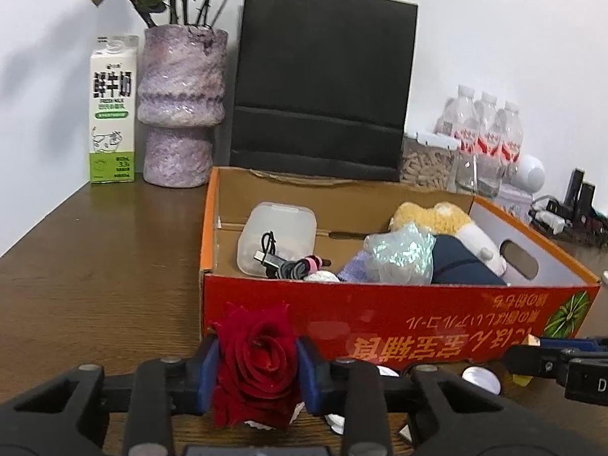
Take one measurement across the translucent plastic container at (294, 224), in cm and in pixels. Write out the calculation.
Physical size ≈ 6.7 cm
Edges: (240, 236), (313, 245)
Size in the image = √((313 - 240)² + (245 - 236)²) = 74 px
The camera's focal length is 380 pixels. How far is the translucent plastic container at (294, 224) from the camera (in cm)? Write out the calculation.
Depth = focal length × physical size / size in the image = 380 × 6.7 / 74 = 34.4 cm
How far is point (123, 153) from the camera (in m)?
0.546
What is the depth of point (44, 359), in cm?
21.0
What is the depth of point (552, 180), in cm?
68.5
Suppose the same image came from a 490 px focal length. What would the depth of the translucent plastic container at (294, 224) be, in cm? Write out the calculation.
Depth = focal length × physical size / size in the image = 490 × 6.7 / 74 = 44.4 cm
